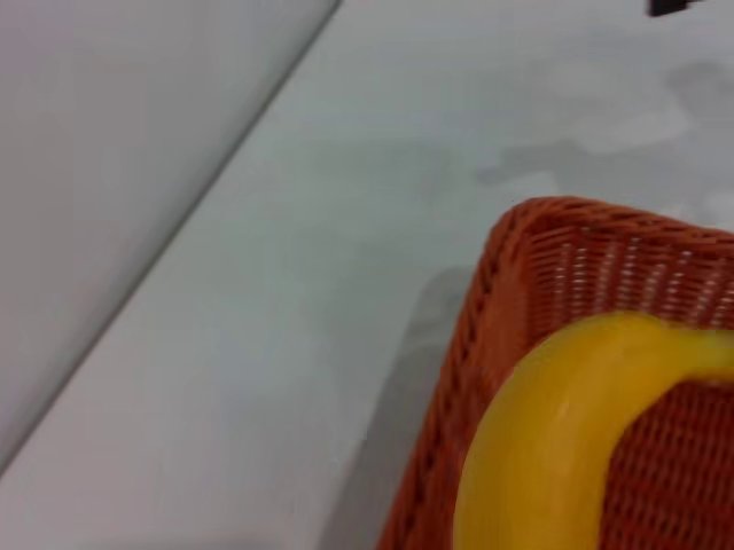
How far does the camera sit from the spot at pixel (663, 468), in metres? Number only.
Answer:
0.373
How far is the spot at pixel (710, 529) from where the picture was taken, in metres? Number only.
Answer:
0.355
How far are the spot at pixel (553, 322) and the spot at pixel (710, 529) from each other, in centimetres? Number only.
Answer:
13.3
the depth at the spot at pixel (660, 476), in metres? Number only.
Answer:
0.371
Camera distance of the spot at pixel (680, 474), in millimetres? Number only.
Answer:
371
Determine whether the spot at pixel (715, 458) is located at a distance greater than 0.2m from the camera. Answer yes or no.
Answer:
Yes
